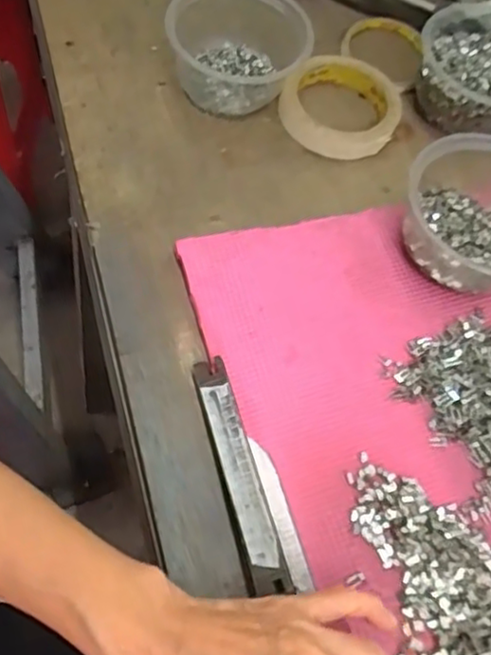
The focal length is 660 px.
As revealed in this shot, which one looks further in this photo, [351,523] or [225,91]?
[225,91]

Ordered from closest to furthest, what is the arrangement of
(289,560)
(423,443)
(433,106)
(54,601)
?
(54,601) → (289,560) → (423,443) → (433,106)

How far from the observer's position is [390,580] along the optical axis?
0.398m

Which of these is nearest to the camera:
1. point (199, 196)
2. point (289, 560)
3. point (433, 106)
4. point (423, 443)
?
point (289, 560)

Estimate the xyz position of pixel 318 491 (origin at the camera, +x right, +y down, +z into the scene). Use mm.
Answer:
(41, 98, 413)

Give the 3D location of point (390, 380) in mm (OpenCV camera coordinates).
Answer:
(92, 34, 452)

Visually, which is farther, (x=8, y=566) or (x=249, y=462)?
(x=249, y=462)

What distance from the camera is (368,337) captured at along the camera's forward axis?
0.461 metres

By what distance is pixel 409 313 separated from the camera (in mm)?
477

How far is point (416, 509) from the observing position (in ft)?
1.360

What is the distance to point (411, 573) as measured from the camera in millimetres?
400

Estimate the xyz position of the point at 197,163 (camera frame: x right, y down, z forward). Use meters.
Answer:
(-0.039, -0.131, 0.514)

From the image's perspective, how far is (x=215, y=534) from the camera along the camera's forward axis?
39.2 centimetres

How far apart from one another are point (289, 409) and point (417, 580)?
0.118 m

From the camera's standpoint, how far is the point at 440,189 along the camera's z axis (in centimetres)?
50.7

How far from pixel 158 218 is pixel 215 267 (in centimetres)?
6.4

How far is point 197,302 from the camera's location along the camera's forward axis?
450 millimetres

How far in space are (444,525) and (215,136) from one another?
0.325 m

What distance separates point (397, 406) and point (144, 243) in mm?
206

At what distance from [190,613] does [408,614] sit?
13.2 centimetres

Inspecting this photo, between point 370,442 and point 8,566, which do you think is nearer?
point 8,566

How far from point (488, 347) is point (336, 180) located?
171 mm

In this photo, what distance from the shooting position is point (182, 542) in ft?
1.290
